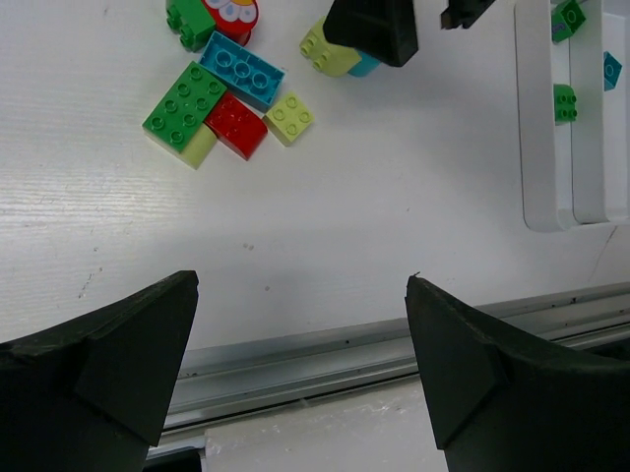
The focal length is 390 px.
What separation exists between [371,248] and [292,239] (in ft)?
0.263

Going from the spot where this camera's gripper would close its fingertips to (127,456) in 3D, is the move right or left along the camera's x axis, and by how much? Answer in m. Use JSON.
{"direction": "left", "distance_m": 0.042}

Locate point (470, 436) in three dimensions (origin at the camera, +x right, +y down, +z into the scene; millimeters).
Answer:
(36, 45, 88)

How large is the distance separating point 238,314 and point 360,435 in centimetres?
17.1

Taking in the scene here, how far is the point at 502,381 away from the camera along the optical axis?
73 mm

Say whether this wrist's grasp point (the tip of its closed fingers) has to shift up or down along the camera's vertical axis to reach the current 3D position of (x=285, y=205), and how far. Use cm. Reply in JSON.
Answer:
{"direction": "up", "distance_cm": 4.7}

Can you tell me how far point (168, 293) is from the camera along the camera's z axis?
0.123 m

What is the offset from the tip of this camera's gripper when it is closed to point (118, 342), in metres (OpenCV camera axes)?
(-0.041, 0.008, -0.058)

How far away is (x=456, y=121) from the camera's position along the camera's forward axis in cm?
40.7

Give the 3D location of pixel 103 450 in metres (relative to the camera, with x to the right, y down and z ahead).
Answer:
(-0.048, 0.048, 0.086)

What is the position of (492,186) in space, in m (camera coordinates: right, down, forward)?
(0.197, -0.059, 0.427)

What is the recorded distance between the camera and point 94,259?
29.4 cm

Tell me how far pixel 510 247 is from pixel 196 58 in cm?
37.8

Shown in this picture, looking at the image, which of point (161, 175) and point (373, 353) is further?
point (373, 353)

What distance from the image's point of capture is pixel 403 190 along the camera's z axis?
1.268ft

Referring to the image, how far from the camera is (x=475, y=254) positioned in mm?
422

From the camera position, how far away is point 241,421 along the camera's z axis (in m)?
0.333

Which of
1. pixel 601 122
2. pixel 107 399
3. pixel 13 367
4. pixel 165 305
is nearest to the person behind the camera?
pixel 13 367

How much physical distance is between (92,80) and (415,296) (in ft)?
0.956

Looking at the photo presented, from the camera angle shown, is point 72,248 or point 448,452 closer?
point 448,452

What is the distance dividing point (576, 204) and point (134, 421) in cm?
52.3

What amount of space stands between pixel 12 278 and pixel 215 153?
0.174 m

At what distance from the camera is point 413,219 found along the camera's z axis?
0.392 meters

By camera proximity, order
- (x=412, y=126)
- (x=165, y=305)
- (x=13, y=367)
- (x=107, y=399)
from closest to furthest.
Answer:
1. (x=13, y=367)
2. (x=107, y=399)
3. (x=165, y=305)
4. (x=412, y=126)

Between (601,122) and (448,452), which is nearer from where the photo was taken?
(448,452)

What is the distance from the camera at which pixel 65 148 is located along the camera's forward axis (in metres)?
0.285

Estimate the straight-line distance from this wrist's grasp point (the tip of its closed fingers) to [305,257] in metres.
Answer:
0.204
